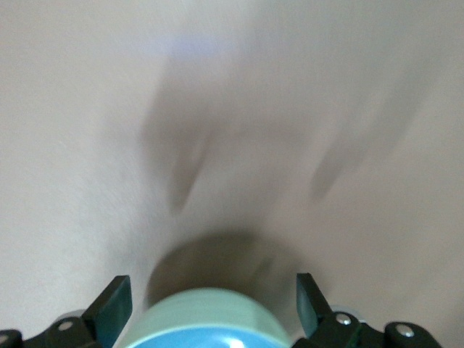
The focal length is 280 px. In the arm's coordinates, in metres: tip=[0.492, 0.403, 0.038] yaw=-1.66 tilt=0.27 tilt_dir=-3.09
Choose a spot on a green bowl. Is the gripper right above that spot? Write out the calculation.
Green bowl: pixel (204, 310)
Where the gripper would land: (215, 238)
Error right in the image ~ -0.007 m
Error up in the image ~ -0.014 m
Image right, in the arm's axes = (cos(yaw), sin(yaw)) = (cos(-1.66), sin(-1.66)) = (-0.089, -0.996)
Image up, in the arm's axes = (-sin(yaw), cos(yaw)) = (0.996, -0.089)
Move = error right * image right + error up * image up = -0.007 * (-0.089, -0.996) + (-0.014) * (0.996, -0.089) = (-0.013, 0.008) m
Target = tip + move = (0.492, 0.403) + (-0.013, 0.008) = (0.479, 0.411) m
Length of the move = sqrt((-0.013)**2 + 0.008**2) = 0.015 m
Lined up (within 0.02 m)? 0.015 < 0.02, so yes
